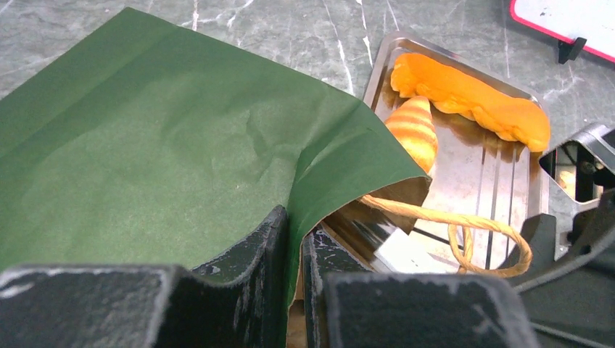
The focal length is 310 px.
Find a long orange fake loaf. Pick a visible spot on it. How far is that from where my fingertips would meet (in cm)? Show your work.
Where the fingertips would meet: pixel (293, 212), depth: about 14.9 cm
Long orange fake loaf: pixel (462, 96), depth: about 37.9 cm
Forward = object depth - fingertip depth = 37.9 - 14.9 = 23.0 cm
Right of the fingertips: about 19.6 cm
Down from the fingertips: about -11.5 cm
Straight-line distance = sqrt(forward^2 + right^2 + down^2) = sqrt(23.0^2 + 19.6^2 + (-11.5)^2) = 32.3 cm
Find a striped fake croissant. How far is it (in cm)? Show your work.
Location: (408, 123)
Edges: (401, 106), (437, 149)
Apparent size = sqrt((437 - 401)^2 + (149 - 106)^2) = 56 px
Physical size: about 6.4 cm
Distance = focal length * physical size / apparent size = 310 * 6.4 / 56 = 35.4 cm
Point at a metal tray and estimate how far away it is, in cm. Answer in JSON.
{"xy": [489, 184], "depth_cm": 38.4}
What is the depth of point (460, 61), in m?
0.430
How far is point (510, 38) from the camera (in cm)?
48.5
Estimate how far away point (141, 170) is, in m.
0.251
